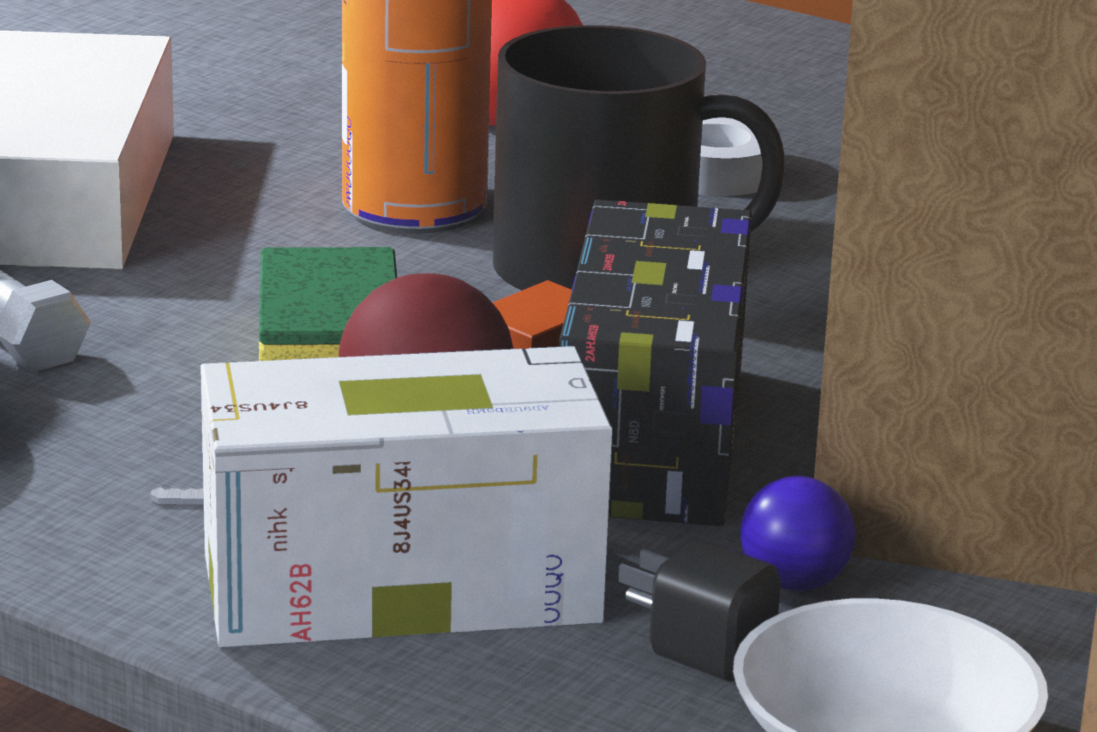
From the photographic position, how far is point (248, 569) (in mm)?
931

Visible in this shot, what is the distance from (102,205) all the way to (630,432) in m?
0.31

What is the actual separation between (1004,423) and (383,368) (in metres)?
0.21

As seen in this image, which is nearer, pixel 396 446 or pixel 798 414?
pixel 396 446

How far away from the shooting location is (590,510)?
0.94 m

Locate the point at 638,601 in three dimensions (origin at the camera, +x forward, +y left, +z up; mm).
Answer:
(956, -30, -79)

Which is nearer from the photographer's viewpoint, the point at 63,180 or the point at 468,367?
the point at 468,367

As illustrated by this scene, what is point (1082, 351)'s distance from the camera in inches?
37.78

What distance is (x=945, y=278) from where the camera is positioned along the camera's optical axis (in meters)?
0.96

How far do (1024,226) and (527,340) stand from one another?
25.5 centimetres

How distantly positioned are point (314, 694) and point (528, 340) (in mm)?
255

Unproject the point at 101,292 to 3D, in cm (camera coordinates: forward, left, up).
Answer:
(120.2, 18.9, 3.1)

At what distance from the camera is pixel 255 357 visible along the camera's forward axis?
114.9 centimetres

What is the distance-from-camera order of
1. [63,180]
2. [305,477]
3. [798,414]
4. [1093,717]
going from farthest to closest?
[63,180] → [798,414] → [305,477] → [1093,717]

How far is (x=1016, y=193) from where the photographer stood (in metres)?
0.94

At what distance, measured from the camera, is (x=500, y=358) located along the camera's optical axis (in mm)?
978

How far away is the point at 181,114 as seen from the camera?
1400 mm
